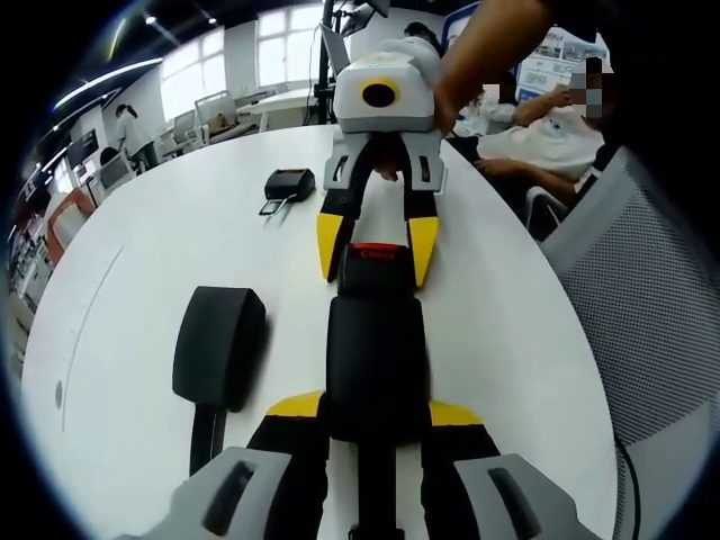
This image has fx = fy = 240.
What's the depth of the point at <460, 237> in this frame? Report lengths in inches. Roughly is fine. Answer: 9 inches
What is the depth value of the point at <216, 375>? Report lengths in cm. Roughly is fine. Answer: 10 centimetres
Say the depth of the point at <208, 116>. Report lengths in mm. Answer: 1626 millimetres
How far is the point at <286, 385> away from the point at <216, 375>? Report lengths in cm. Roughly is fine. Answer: 4 centimetres
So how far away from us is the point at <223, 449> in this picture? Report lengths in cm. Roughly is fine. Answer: 9 centimetres
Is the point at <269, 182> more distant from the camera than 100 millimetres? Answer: yes
